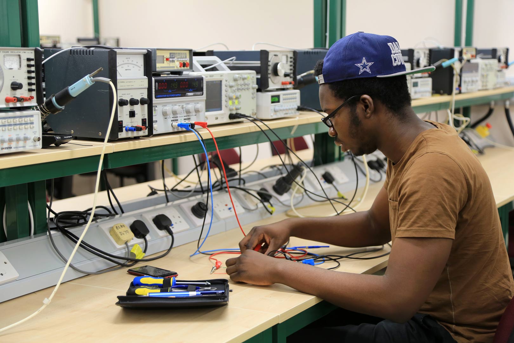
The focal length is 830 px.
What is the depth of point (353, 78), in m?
1.873
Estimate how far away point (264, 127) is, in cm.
251.0
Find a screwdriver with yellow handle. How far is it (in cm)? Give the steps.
Position in the image: (162, 290)
Edge pixels: (127, 291), (215, 288)
Apparent size = sqrt((215 - 127)**2 + (291 - 288)**2) = 88 px
Actual size ~ 19.9 cm
Distance = focal length * actual size / apparent size = 830 * 19.9 / 88 = 187.7 cm
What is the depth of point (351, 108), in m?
1.894
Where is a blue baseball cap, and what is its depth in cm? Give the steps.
Position in the image: (365, 58)
Edge pixels: (324, 60), (434, 67)
Apparent size = sqrt((434 - 324)**2 + (67 - 60)**2) = 110 px
Actual size ~ 25.1 cm
Distance = focal length * actual size / apparent size = 830 * 25.1 / 110 = 189.4 cm
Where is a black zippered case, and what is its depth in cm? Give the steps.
Position in the image: (179, 301)
Edge pixels: (116, 304), (227, 293)
Apparent size = sqrt((227 - 116)**2 + (304 - 293)**2) = 112 px
Actual size ~ 24.5 cm
Distance = focal length * actual size / apparent size = 830 * 24.5 / 112 = 181.6 cm
